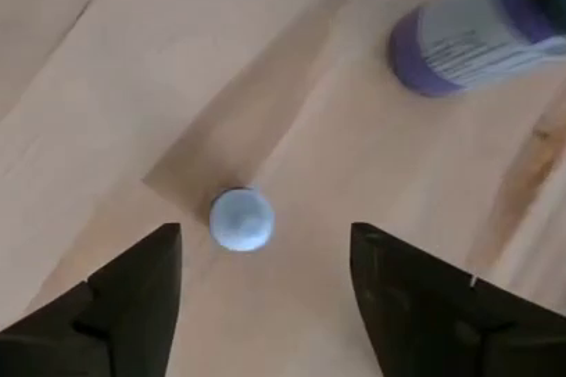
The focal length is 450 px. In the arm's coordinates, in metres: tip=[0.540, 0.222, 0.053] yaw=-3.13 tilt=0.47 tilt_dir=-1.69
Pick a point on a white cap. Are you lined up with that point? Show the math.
White cap: pixel (240, 218)
Where the gripper would land: (254, 235)
Gap right in the image ~ -0.004 m
Gap up in the image ~ 0.005 m
Image right, in the arm's axes = (cos(yaw), sin(yaw)) = (cos(-3.13), sin(-3.13)) = (-1.000, -0.012)
Image up, in the arm's axes = (-sin(yaw), cos(yaw)) = (0.012, -1.000)
Move = gap right * image right + gap up * image up = -0.004 * (-1.000, -0.012) + 0.005 * (0.012, -1.000) = (0.004, -0.005) m
New position = tip + move = (0.540, 0.222) + (0.004, -0.005) = (0.544, 0.217) m
Distance to move = sqrt(0.004**2 + (-0.005)**2) = 0.006 m
Lined up (within 0.02 m)? 0.006 < 0.02, so yes
